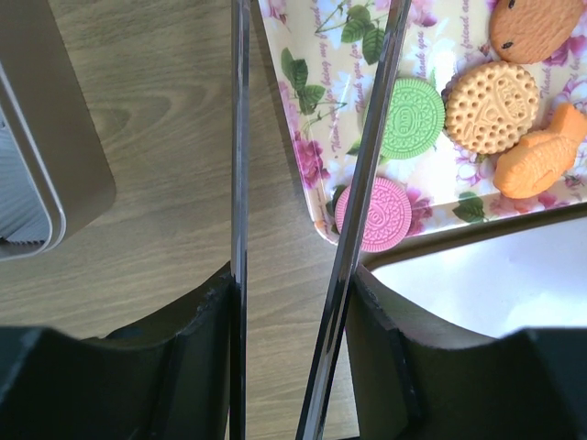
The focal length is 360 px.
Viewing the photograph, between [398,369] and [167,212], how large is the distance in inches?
7.81

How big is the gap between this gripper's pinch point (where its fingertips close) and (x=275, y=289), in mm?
110

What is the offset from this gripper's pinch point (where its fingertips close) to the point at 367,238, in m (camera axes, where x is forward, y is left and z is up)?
(0.064, -0.044, 0.008)

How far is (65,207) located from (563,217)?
291mm

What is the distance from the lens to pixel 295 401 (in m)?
0.296

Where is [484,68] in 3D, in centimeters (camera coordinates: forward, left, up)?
(18.4, -9.7, 8.0)

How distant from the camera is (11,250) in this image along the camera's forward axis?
0.191 metres

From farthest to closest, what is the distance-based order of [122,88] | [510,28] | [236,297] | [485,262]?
[485,262] → [122,88] → [510,28] → [236,297]

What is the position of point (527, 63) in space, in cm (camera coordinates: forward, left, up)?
(18.7, -12.2, 8.4)

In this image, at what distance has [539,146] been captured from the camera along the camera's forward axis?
0.628 ft

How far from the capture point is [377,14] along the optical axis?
0.184 meters

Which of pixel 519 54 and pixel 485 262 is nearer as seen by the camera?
pixel 519 54

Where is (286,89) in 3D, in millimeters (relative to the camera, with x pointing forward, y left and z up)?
(189, 5, 71)

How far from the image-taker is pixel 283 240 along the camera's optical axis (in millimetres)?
240

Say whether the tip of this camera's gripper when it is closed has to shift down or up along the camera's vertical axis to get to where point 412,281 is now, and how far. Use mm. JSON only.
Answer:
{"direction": "down", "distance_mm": 23}

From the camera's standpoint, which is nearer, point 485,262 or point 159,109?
point 159,109

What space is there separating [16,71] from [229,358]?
0.523ft

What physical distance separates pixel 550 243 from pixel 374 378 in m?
0.210

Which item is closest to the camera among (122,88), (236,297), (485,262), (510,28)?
(236,297)

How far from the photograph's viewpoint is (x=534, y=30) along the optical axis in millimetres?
179

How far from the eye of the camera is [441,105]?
19.3 centimetres

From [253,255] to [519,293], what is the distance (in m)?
0.189

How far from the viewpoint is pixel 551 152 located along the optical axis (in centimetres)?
19.3

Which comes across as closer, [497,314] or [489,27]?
[489,27]

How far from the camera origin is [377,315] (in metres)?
0.087

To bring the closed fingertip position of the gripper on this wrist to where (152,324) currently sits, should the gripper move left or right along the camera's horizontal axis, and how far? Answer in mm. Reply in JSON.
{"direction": "left", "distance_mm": 30}

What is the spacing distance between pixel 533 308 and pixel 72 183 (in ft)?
1.009
